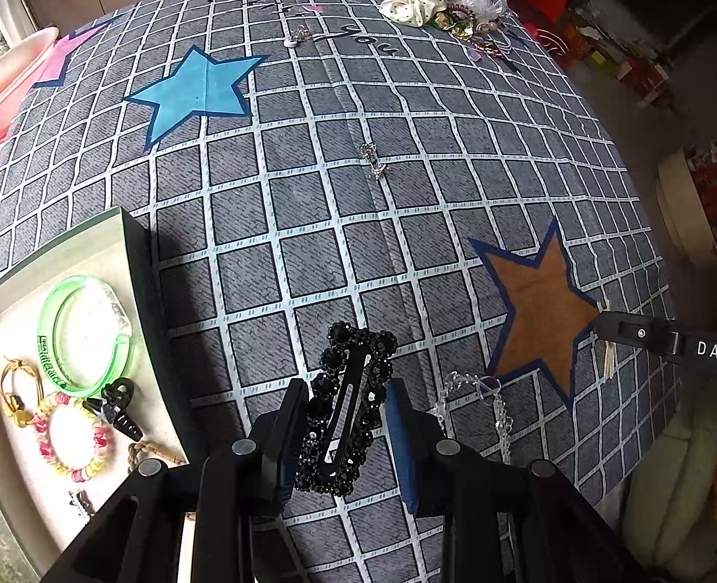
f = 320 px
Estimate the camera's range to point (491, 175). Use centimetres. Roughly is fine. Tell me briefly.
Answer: Depth: 23 cm.
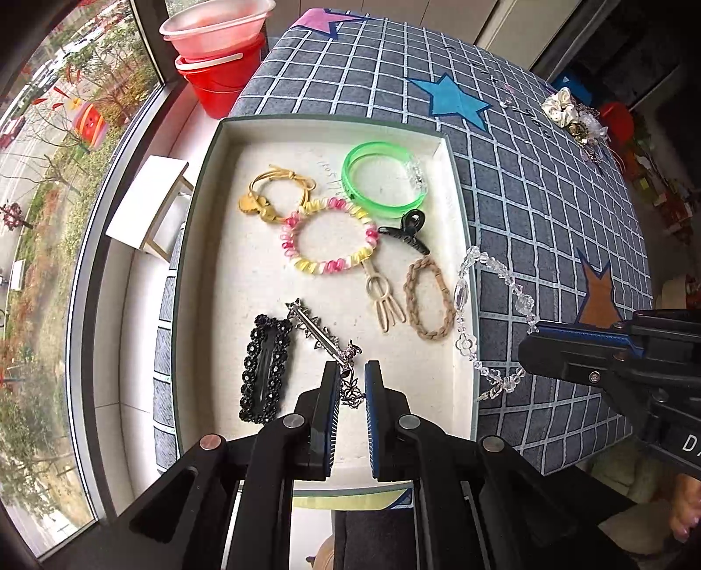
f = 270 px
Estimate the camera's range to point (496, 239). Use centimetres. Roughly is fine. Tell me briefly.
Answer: Depth: 24 cm.
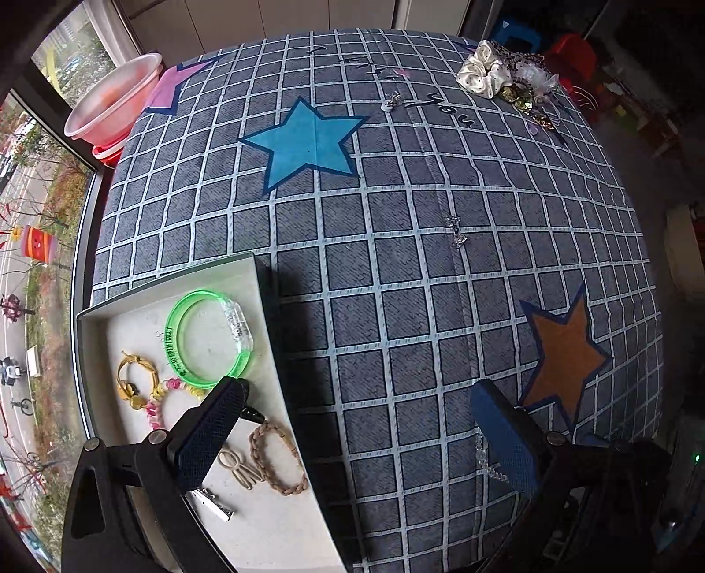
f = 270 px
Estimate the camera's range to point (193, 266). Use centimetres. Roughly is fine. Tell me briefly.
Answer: Depth: 17 cm.
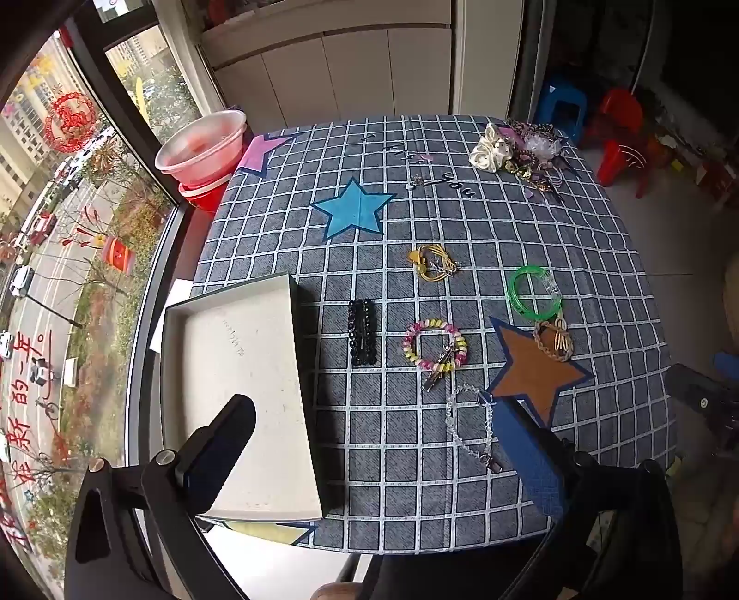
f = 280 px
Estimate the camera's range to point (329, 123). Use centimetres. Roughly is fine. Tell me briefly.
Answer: Depth: 54 cm.
